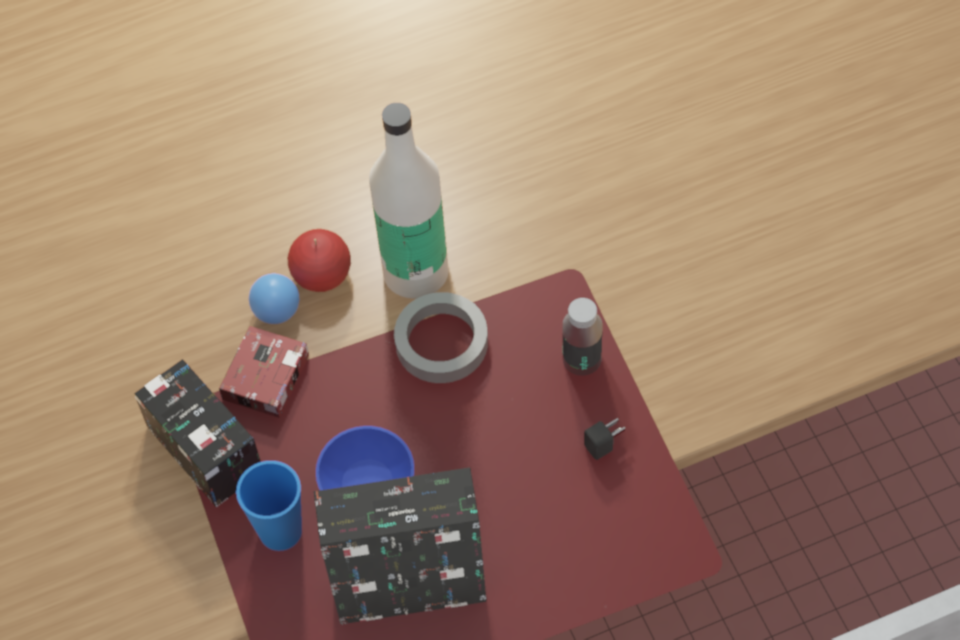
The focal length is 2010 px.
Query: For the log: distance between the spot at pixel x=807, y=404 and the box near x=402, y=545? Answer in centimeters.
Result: 52 centimetres
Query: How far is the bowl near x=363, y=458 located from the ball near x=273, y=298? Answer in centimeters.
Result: 21 centimetres
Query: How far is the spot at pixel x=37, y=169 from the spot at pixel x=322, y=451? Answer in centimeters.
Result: 54 centimetres
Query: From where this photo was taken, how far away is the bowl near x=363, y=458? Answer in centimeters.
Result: 218 centimetres
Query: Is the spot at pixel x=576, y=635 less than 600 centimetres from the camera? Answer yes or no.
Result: yes
